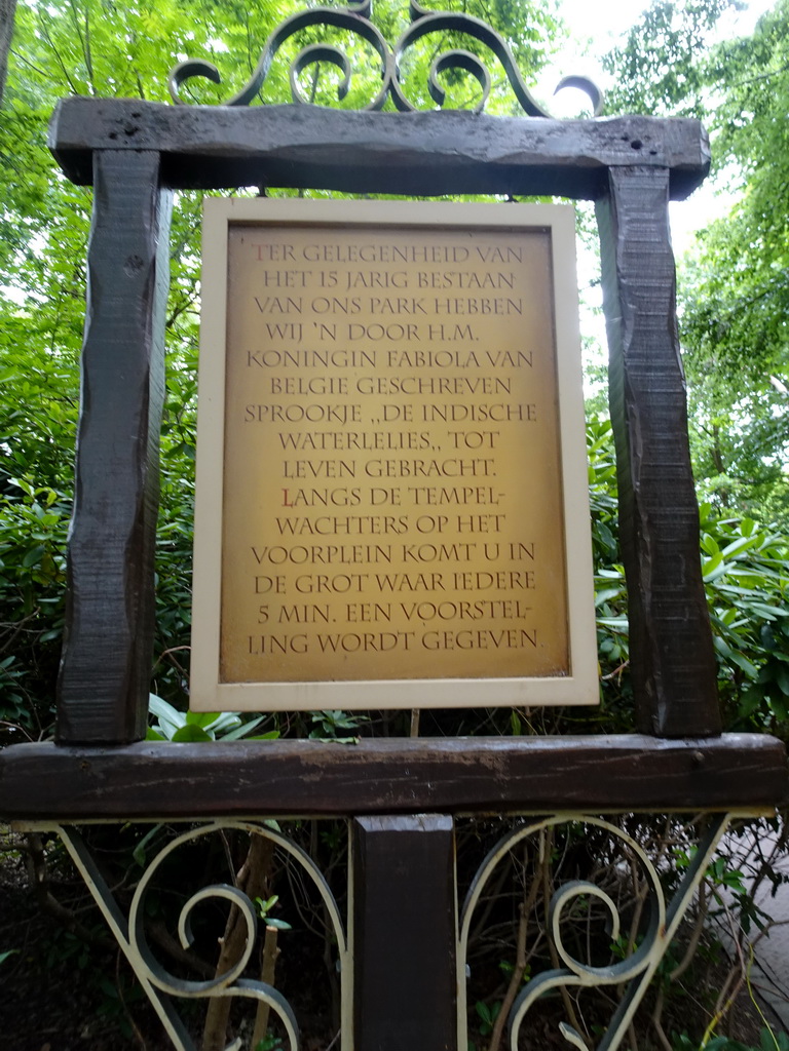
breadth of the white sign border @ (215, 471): 604 millimeters
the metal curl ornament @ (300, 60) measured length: 373 millimeters
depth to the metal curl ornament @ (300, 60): 1239 millimeters
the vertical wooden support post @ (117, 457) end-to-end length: 893 millimeters
